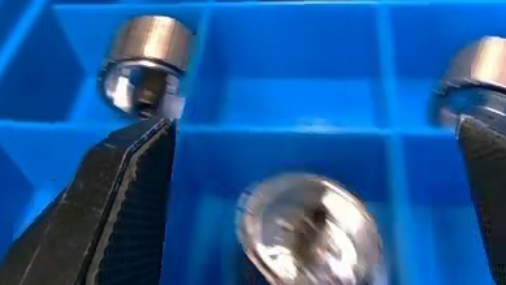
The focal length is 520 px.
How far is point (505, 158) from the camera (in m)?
0.084
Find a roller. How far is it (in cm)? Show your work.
Pixel: (310, 236)
Opposite edges: (266, 280), (351, 194)
Span in the image = √((351 - 266)² + (280 - 194)²) = 121 px
Actual span ≈ 2.9 cm
Distance from the camera = focal length · actual span / span in the image = 520 · 2.9 / 121 = 12.5 cm
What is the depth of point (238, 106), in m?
0.173
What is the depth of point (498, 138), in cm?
8.6
